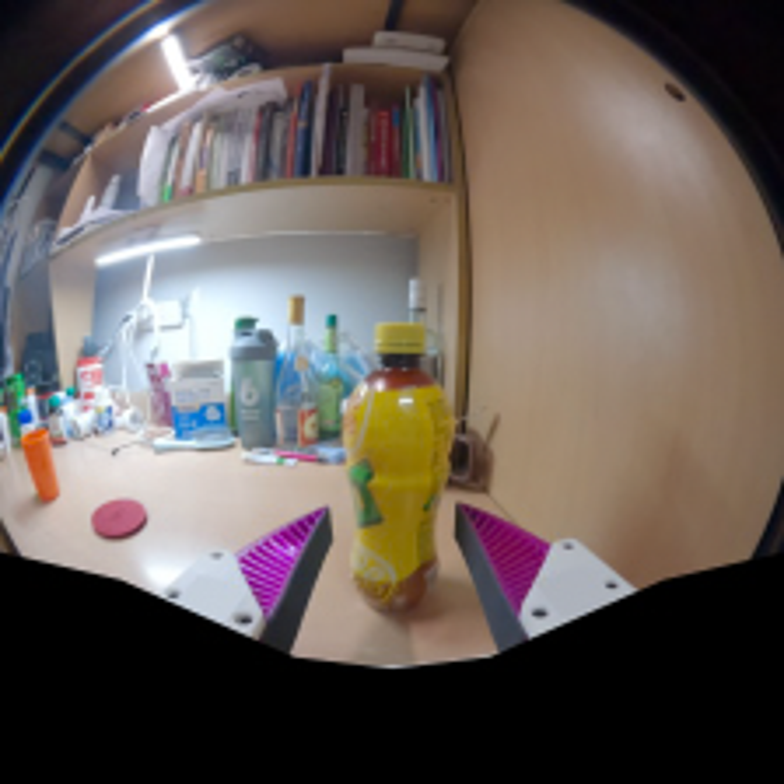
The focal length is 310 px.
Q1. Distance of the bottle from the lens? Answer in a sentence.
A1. In this image, the depth of the bottle is roughly 0.165 meters.

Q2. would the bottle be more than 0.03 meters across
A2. Yep.

